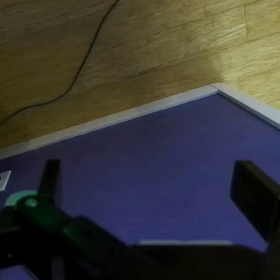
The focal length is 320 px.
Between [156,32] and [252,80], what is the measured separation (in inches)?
16.90

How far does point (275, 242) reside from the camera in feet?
0.315

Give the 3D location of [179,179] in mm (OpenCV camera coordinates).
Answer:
(93, 95, 797)

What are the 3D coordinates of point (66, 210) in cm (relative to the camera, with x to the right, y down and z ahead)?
(-18.4, 17.7, 78.3)

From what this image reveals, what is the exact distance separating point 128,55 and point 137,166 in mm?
472

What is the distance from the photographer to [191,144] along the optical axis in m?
0.945

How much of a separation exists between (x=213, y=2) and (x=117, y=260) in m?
1.220

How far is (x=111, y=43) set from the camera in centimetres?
114.4

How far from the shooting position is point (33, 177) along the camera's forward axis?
97.6 cm

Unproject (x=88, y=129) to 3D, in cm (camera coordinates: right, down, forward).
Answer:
(-20.1, -4.1, 121.9)

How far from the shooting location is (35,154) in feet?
3.755

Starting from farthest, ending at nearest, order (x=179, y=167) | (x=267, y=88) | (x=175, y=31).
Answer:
(x=267, y=88) > (x=175, y=31) > (x=179, y=167)

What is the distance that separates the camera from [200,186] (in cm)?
75.2

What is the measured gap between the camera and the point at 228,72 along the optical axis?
1.284 m

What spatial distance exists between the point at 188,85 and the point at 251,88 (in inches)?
9.96

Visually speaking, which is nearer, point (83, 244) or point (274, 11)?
point (83, 244)

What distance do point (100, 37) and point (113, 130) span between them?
1.114 feet

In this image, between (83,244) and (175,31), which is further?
(175,31)

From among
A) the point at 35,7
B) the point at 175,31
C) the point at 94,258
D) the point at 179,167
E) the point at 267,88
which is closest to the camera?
the point at 94,258

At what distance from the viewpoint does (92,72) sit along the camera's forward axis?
1174 mm

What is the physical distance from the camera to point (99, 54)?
1.151 meters

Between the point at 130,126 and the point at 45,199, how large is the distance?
3.505ft
